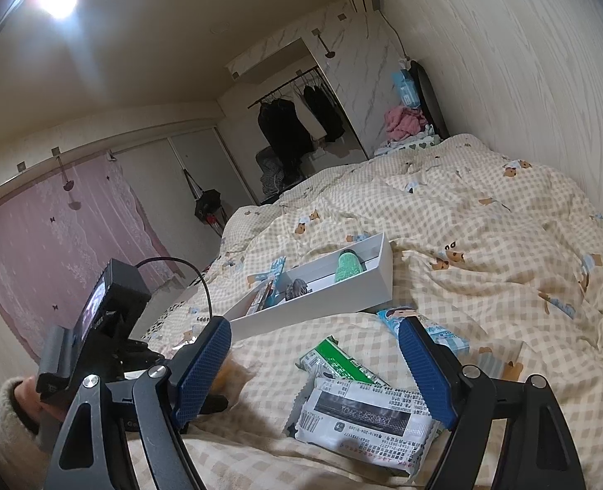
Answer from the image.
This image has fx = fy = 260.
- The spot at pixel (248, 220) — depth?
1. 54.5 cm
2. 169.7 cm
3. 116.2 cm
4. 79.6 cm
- 3
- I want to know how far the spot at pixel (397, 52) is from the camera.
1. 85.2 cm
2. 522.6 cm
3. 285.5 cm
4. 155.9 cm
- 4
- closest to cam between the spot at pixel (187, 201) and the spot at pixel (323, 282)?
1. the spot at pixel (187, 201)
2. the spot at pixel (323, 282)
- 2
